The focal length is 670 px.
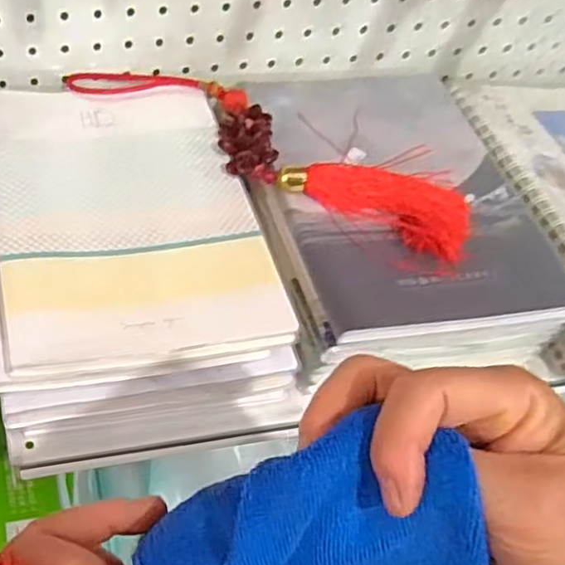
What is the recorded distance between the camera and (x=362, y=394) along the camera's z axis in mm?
252

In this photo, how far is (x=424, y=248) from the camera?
1.624 feet

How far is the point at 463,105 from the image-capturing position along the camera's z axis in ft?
2.07

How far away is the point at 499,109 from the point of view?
0.64m

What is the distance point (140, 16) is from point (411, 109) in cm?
23.1

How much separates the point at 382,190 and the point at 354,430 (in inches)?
12.19

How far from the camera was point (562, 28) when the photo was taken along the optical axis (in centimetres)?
70.2

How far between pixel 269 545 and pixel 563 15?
1.973 ft

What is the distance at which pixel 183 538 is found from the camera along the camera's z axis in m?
0.23

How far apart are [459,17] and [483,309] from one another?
0.909 ft

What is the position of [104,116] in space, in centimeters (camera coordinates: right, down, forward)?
(-14.0, -12.3, 51.6)

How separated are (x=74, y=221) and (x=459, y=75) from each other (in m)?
0.40

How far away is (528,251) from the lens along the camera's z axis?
52.0 centimetres

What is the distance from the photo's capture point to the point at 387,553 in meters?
0.24

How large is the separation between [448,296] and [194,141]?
8.30 inches

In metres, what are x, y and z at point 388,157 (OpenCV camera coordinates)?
(0.072, -0.088, 0.561)

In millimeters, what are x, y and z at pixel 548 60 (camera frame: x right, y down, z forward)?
(228, -192, 726)

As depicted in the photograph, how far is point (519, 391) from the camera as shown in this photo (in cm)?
24.9
